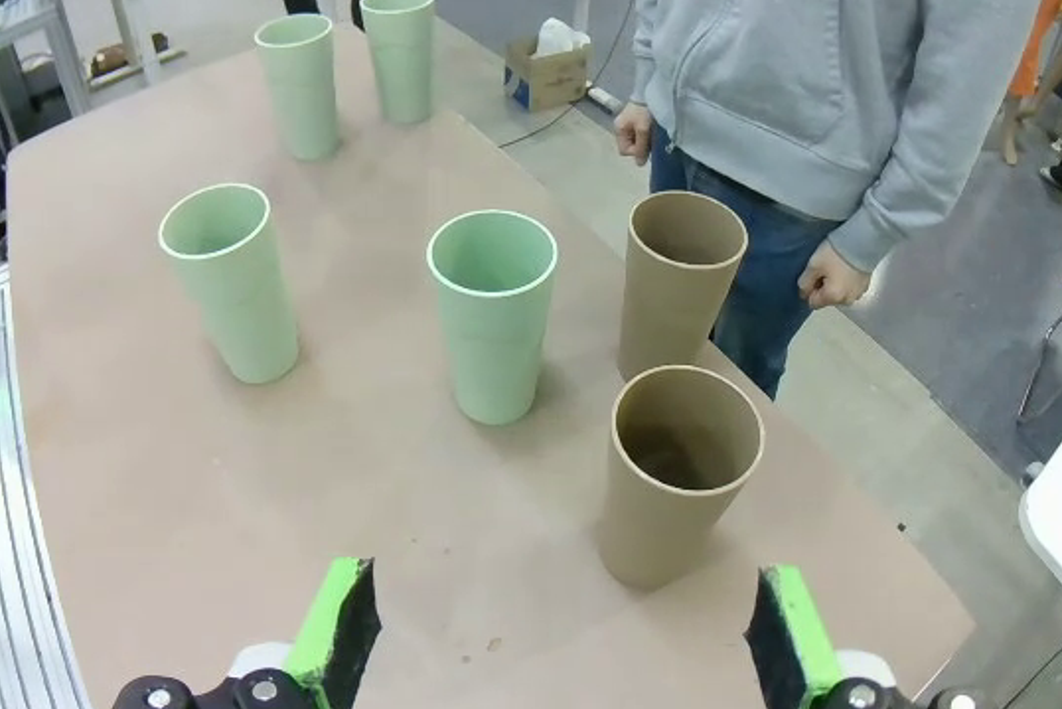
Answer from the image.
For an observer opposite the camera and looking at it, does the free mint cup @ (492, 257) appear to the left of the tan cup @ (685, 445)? No
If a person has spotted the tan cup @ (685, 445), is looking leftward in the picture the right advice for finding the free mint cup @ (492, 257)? Yes
